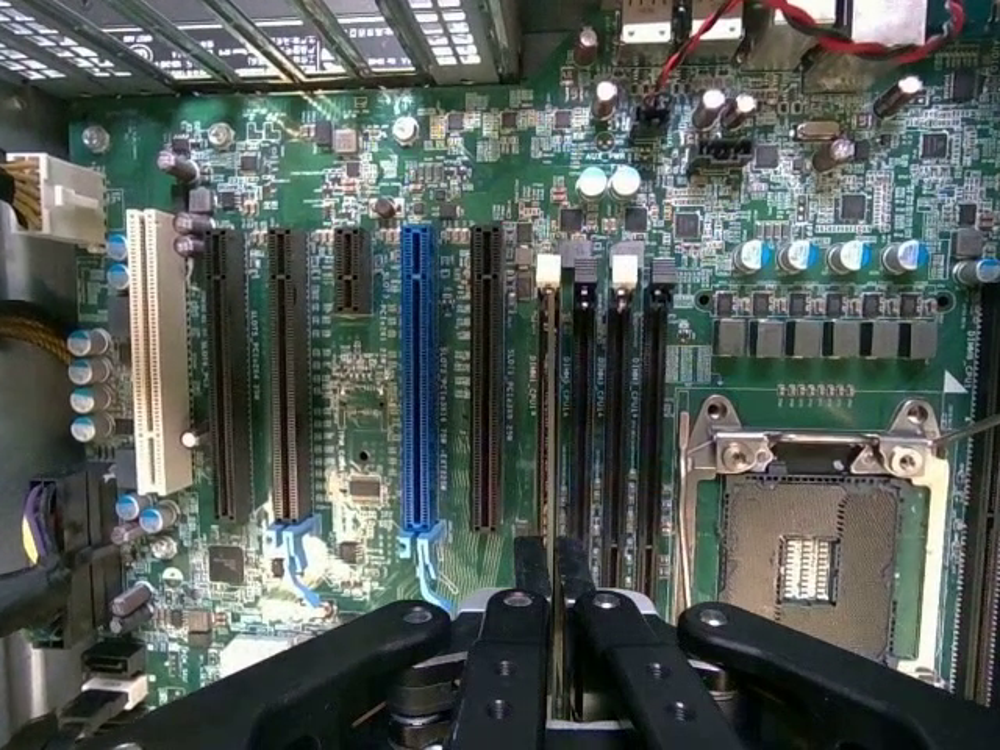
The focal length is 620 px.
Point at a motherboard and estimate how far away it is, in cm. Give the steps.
Pixel: (616, 313)
Edges: (110, 365), (978, 345)
Size in pixels = sqrt((978 - 110)**2 + (365 - 345)**2) = 868 px
Actual size ~ 26.2 cm
Distance from the camera = focal length * actual size / size in pixels = 620 * 26.2 / 868 = 18.7 cm
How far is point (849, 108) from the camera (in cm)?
17.0
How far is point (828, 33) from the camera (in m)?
0.145
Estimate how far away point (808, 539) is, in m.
0.180
